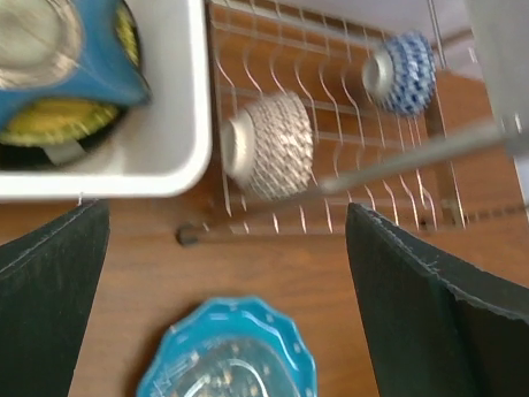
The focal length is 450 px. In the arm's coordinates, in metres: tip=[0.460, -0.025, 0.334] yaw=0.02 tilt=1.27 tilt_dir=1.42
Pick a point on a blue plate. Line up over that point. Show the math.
Blue plate: pixel (237, 354)
Spot straight below the gripper: (67, 278)
Offset right in the picture ~ 0.171 m
Offset up in the picture ~ -0.067 m
Picture right, in the arm's axes = (cos(yaw), sin(yaw)) = (cos(0.02), sin(0.02)) = (1.000, 0.020)
Picture up, in the arm's axes = (-sin(yaw), cos(yaw)) = (-0.020, 1.000)
Move = offset right * picture right + offset up * picture up = 0.171 * (1.000, 0.020) + (-0.067) * (-0.020, 1.000) = (0.172, -0.064) m
New position = tip + move = (0.460, -0.025) + (0.172, -0.064) = (0.632, -0.089) m
Length of the move = sqrt(0.172**2 + (-0.064)**2) = 0.184 m
Lined up already (within 0.02 m)? 0.184 >= 0.02, so no
